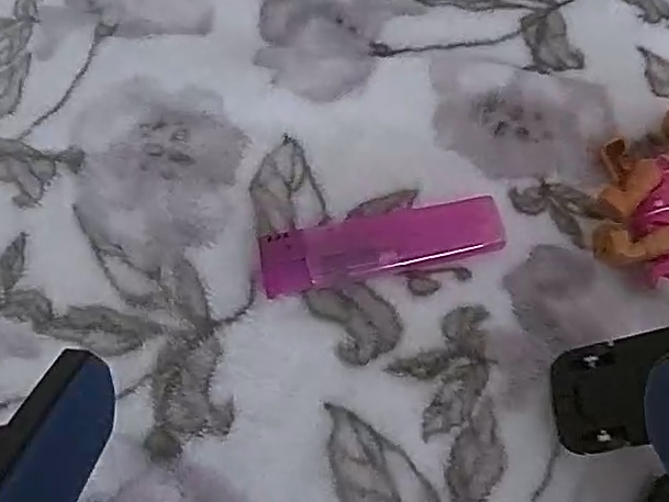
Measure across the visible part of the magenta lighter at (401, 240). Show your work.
True size ~ 8.2 cm
Edges: (257, 266), (502, 222)
Size in pixels = sqrt((502 - 257)**2 + (266 - 222)**2) = 249 px
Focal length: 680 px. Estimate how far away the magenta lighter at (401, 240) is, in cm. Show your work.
Distance from the camera = focal length * true size / size in pixels = 680 * 8.2 / 249 = 22.4 cm
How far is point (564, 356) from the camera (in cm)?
20.1
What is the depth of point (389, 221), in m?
0.219
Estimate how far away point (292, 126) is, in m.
0.240
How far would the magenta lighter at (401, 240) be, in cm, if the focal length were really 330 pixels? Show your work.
Distance from the camera = focal length * true size / size in pixels = 330 * 8.2 / 249 = 10.9 cm
